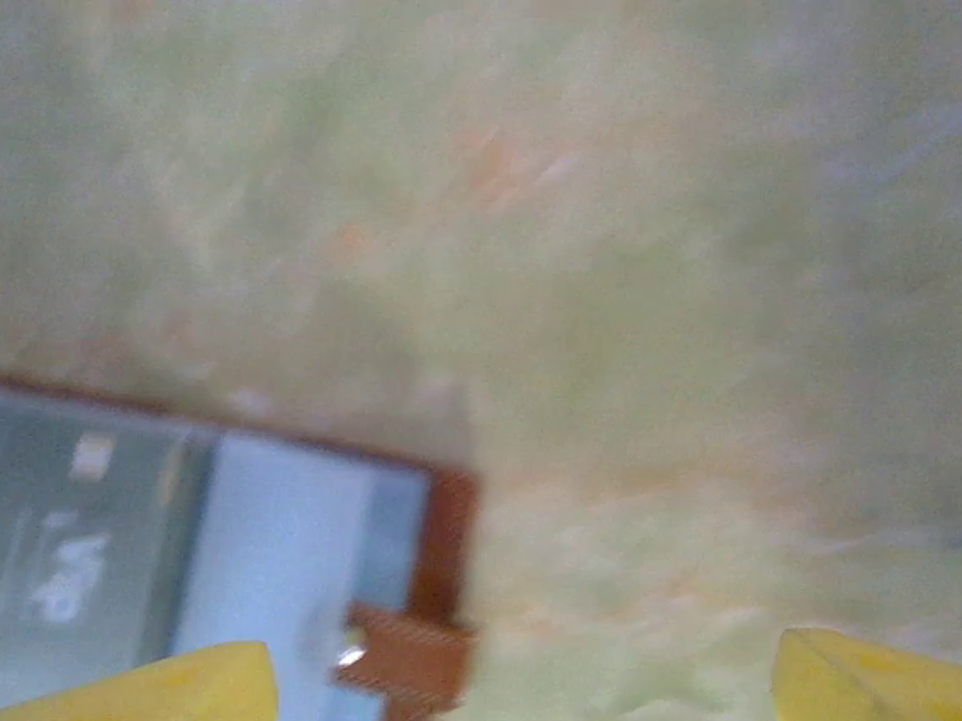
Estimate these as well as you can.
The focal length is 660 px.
fingertips to the brown leather-look folding card holder at <139, 533> along approach axis:
0.09 m
L/R of the brown leather-look folding card holder at <139, 533> w.r.t. gripper:
left
